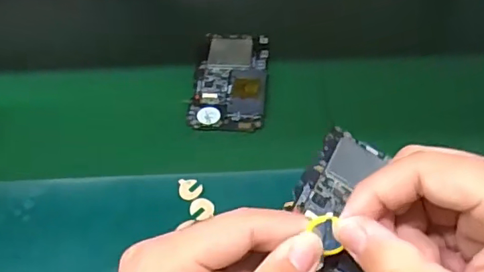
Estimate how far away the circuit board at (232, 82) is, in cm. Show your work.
Endpoints: (227, 35), (227, 130)
Actual size ~ 8.9 cm
Size in pixels = 130 - 35 = 95 px
Focal length ~ 520 px
Depth = focal length * actual size / size in pixels = 520 * 8.9 / 95 = 48.7 cm
